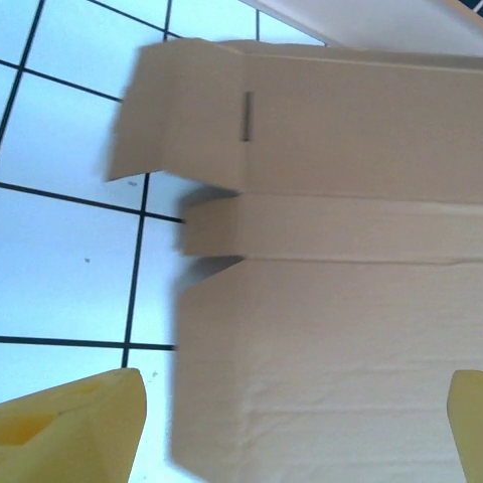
- left/right shift for the cardboard at pixel column 415, row 238: 9.5 cm right
- approach-axis distance from the jaw tips to the cardboard at pixel column 415, row 238: 21.3 cm
